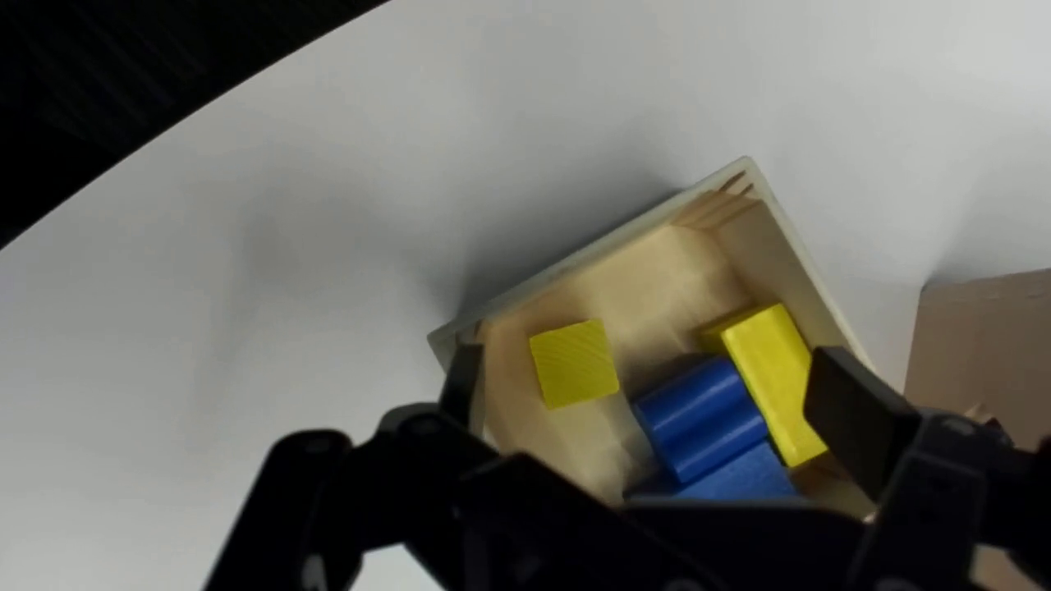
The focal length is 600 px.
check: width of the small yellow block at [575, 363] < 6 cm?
yes
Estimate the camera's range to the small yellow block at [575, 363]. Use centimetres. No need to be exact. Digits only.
24
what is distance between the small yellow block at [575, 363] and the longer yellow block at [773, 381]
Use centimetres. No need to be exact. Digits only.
8
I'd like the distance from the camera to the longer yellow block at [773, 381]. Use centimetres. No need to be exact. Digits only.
24
